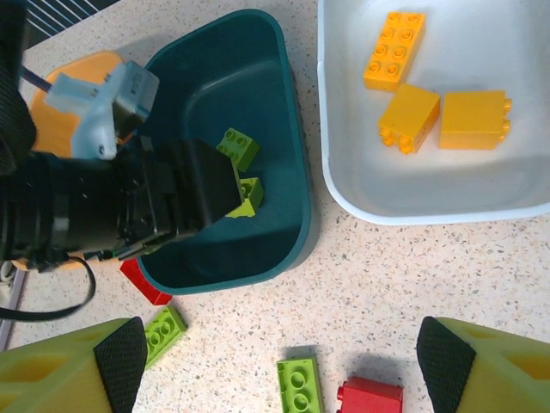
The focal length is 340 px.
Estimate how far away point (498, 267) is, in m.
0.239
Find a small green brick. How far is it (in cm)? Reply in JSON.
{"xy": [235, 145], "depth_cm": 32.7}
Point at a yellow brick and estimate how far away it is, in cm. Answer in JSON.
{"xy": [388, 66], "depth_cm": 27.8}
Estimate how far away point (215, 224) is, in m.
0.341
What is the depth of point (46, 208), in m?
0.161
